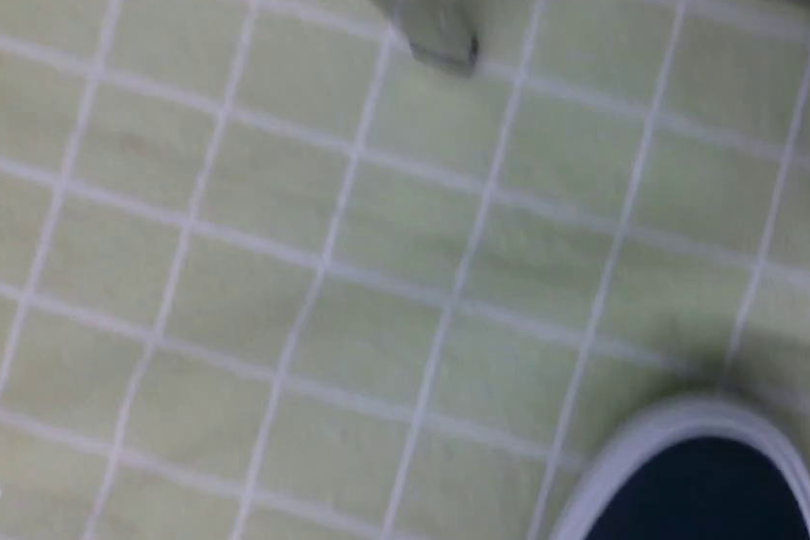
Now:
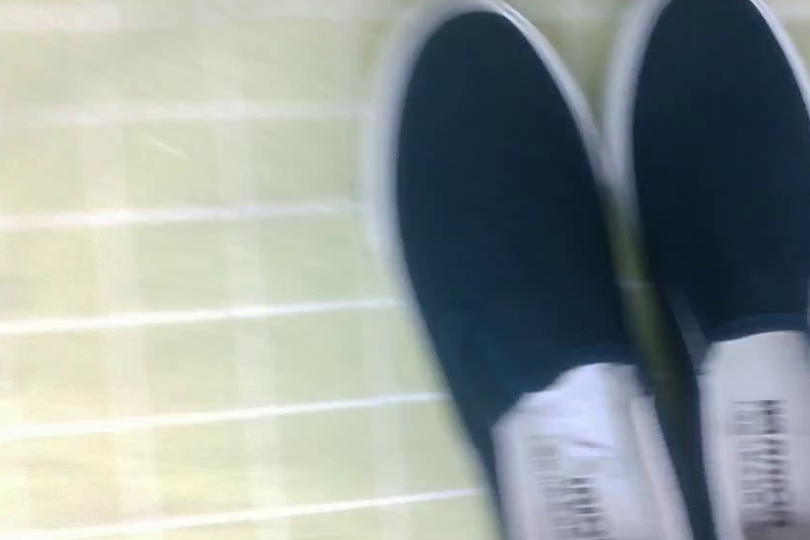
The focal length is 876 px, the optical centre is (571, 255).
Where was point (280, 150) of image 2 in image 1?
[451, 465]
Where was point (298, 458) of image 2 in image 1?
out of view
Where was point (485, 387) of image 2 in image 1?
out of view
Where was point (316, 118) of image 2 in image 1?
[504, 441]
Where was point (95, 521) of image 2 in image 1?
out of view
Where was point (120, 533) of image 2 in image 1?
out of view
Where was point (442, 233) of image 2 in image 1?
out of view
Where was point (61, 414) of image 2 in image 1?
out of view
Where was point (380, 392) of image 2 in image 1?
out of view
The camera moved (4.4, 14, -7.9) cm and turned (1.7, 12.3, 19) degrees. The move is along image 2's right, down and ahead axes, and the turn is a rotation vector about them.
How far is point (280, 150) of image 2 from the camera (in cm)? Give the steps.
Same point in image 1: (451, 465)
Lens distortion: small
With the camera's turn undone = (451, 465) rotated by (-1.7, -12.3, -19) degrees = (338, 564)
Disparity in y = 564 - 150 = 414 px
Pixels from centre = 564 - 255 = 309 px
Depth = (focal length * move down - pixels from centre * move ahead) / disparity = (876 * 14 - 309 * (-7.9)) / 414 = (12264 - (-2441.1)) / 414 = 14705.1 / 414 = 35.5 cm
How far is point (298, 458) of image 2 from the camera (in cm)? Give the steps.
Same point in image 1: out of view, so can't triangulate
Depth by eye ~ 35.3 cm
